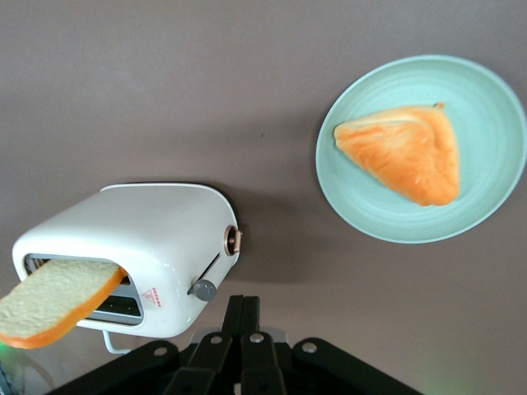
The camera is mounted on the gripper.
1. With the camera held level facing south, which way from centre lies the cream-white toaster at x=135, y=250, west or east?
Options: east | west
east
2. If the cream-white toaster at x=135, y=250 is towed to the left on screen, is it being pulled toward the triangular pastry at x=405, y=151?
Options: yes | no
no
3. In a horizontally flipped, selfie-style version of this photo, is the triangular pastry at x=405, y=151 on the left or right?
Options: left | right
left
4. Is a small leftward camera yaw a good way to centre the green plate at x=354, y=192?
Options: no | yes
no
5. If you index the photo as a matrix with rows counted from the top, does the triangular pastry at x=405, y=151 sit in an earlier row than the cream-white toaster at x=135, y=250?
Options: yes | no
yes
